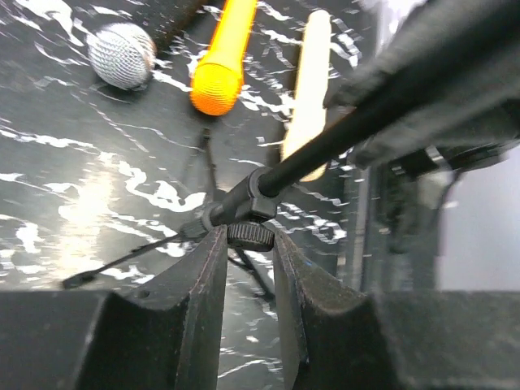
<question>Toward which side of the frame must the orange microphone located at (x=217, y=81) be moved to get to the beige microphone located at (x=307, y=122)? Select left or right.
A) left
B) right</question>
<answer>B)</answer>
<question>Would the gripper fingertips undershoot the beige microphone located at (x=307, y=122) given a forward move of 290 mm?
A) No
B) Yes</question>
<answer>A)</answer>
